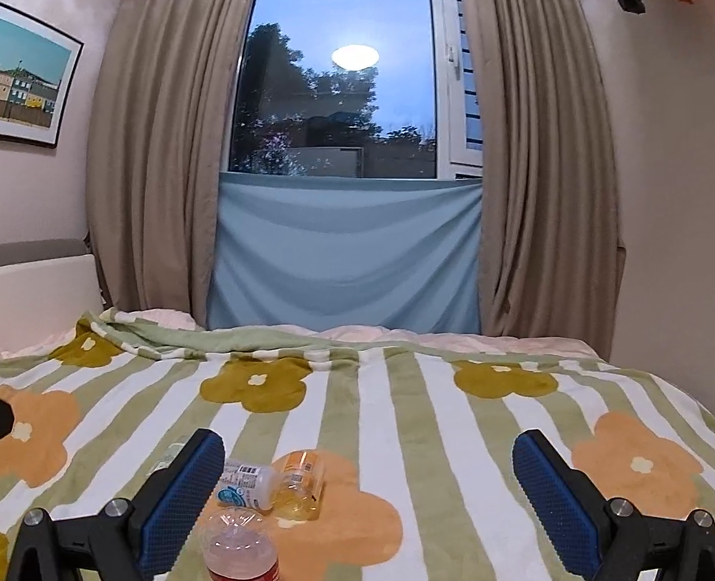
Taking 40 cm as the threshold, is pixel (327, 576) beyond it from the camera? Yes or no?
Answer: No.
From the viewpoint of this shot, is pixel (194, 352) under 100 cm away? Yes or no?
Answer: Yes.
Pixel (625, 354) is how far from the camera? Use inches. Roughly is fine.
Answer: The depth is 38 in.
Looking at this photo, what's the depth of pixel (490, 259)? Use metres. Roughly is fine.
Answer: That's 1.12 m.
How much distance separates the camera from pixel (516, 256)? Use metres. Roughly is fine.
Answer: Around 1.10 m.
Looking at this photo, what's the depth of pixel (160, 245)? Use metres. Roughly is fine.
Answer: Estimated at 1.01 m.
